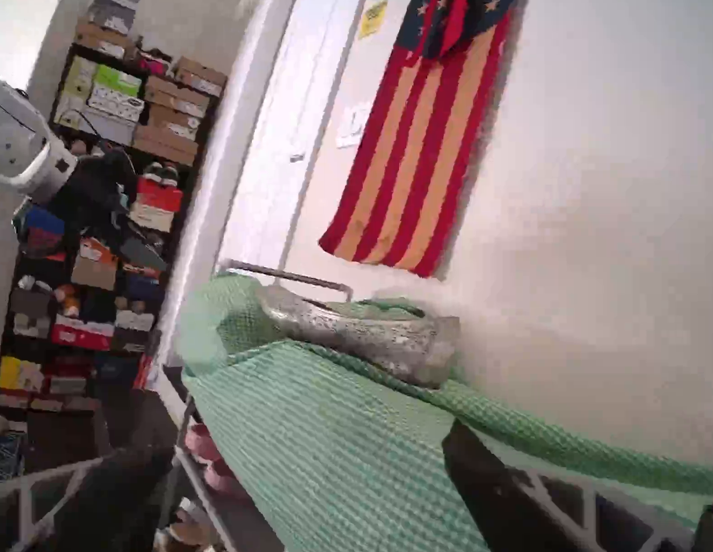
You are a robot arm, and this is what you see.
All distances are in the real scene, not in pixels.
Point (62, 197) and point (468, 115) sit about 65.8 cm from each other.
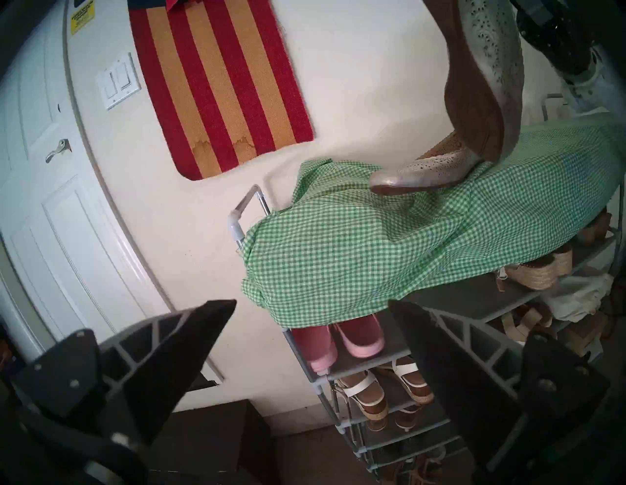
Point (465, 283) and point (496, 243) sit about 27.0 cm from each other.
